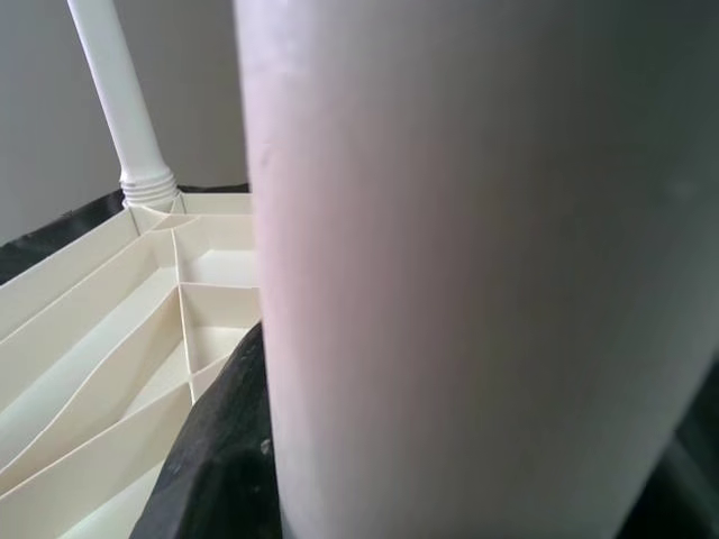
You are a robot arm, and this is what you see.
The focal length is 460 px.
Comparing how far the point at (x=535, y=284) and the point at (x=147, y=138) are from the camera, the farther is the point at (x=147, y=138).
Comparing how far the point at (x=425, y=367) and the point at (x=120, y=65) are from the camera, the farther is the point at (x=120, y=65).
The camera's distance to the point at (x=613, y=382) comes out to 54 mm.
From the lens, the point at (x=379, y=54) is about 47 mm away.
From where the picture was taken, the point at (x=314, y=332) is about 59 mm away.
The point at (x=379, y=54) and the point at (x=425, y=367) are 36 mm apart.
